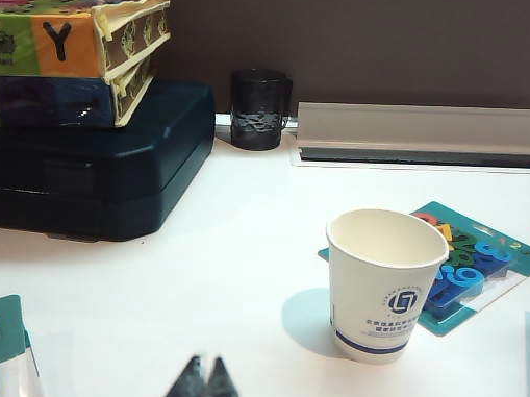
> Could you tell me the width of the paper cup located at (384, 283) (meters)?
Width-wise, the paper cup located at (384, 283) comes in at 0.064 m.
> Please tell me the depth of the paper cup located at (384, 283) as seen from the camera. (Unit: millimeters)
The distance from the camera to the paper cup located at (384, 283) is 281 mm.
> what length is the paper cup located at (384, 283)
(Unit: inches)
At its longest, the paper cup located at (384, 283) measures roughly 4.0 in.
